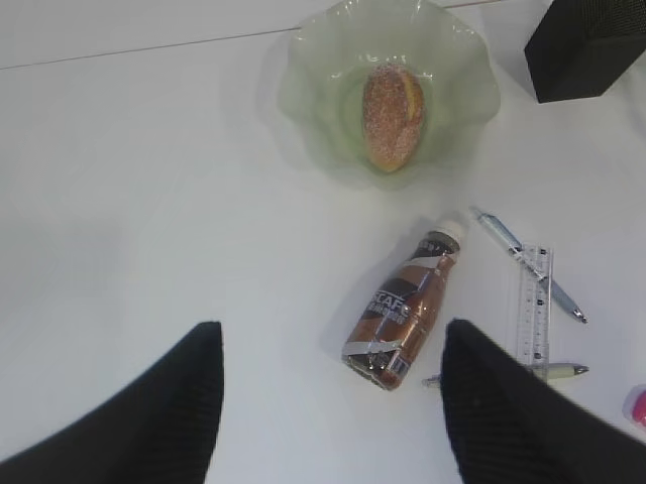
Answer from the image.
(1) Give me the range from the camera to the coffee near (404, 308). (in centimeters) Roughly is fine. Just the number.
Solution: 43
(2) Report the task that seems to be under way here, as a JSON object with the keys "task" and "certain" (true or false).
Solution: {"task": "possibly picking up or sorting objects on a white table, with nothing held in the gripper yet", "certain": false}
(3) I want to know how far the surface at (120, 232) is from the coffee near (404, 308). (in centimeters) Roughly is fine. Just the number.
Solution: 30
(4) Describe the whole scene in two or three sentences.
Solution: A white tabletop is seen from above, with two dark, blurry gripper fingers reaching in from the bottom edge. A pale green bowl holding a brown, bread-like item sits at the top, and a brown bottle with a white cap lies near the middle. To the right are a clear ruler, two pen-like objects, a black box-shaped object in the upper corner and part of a pinkish-red item at the edge.
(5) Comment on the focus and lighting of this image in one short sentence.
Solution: The tabletop objects are fairly sharp under soft, somewhat dim light, while the dark gripper fingers at the bottom are blurry.
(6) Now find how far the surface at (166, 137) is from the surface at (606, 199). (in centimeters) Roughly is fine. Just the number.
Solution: 47
